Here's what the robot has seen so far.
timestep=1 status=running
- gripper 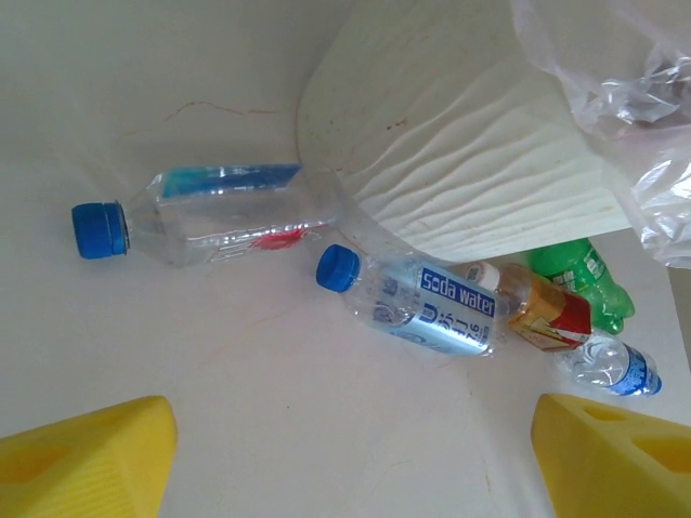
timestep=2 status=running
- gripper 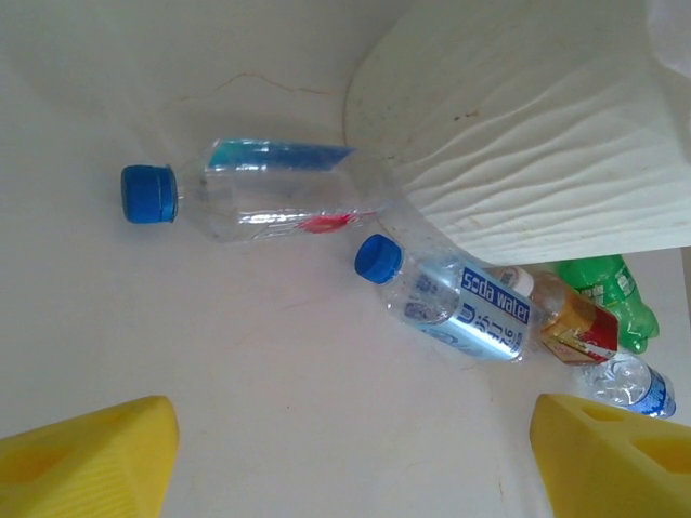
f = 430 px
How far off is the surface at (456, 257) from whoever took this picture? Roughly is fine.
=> Approximately 304 millimetres
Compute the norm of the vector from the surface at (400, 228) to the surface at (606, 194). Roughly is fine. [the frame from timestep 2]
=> Approximately 148 millimetres
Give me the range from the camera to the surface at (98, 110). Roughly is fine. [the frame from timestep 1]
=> Approximately 273 millimetres
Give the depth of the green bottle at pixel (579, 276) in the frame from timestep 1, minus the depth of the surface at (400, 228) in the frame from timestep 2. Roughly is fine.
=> 97 millimetres
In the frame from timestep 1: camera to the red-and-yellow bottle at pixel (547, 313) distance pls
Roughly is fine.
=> Approximately 375 millimetres
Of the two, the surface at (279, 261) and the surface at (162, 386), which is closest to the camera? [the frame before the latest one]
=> The surface at (162, 386)
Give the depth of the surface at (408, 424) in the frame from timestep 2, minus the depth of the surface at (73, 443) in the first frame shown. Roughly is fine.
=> 249 millimetres
